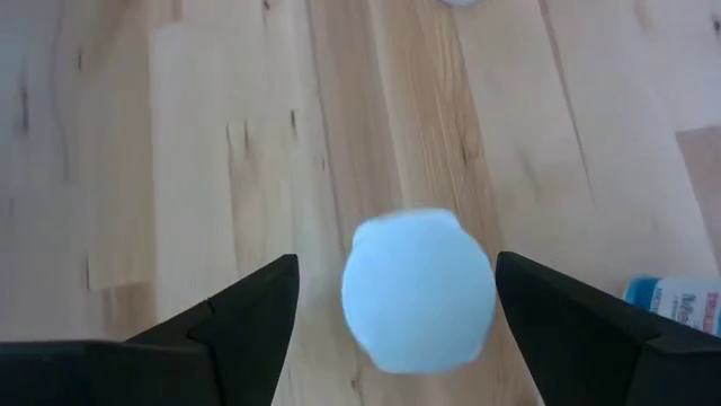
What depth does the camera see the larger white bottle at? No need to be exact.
Roughly 4 inches.
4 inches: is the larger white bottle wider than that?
no
